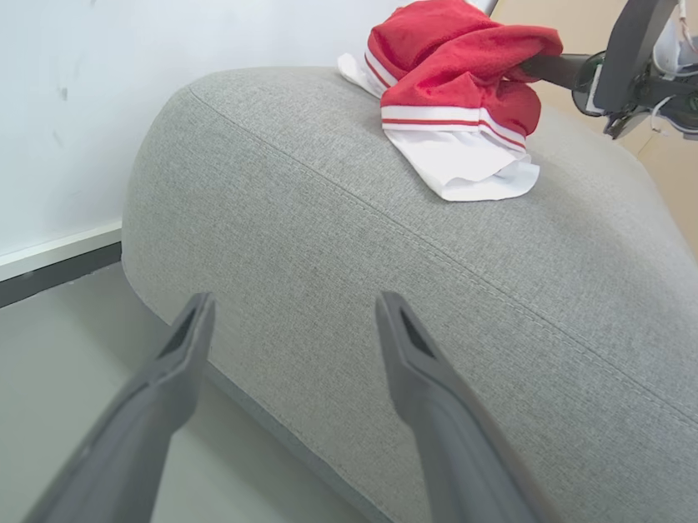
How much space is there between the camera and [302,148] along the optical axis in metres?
0.31

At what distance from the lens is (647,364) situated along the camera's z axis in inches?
10.34

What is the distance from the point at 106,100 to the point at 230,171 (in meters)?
0.23

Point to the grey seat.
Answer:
(424, 306)

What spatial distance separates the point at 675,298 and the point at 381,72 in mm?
292

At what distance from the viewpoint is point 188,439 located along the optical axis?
40.5cm

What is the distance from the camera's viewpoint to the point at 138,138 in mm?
475

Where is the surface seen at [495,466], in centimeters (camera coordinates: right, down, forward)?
(2.5, 3.5, 6.8)

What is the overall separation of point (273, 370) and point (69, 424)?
232 mm

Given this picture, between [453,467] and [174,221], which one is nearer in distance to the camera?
[453,467]

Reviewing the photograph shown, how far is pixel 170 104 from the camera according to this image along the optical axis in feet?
1.10

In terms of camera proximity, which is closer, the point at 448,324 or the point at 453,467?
the point at 453,467

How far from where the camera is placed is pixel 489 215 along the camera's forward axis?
0.30 metres

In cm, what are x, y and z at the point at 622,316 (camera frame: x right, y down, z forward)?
(17.6, 3.6, 27.8)

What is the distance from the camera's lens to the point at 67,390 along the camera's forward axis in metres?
0.38

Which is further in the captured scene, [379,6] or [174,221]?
[379,6]

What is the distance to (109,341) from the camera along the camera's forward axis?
450 millimetres

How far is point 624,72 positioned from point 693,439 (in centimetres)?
24.0
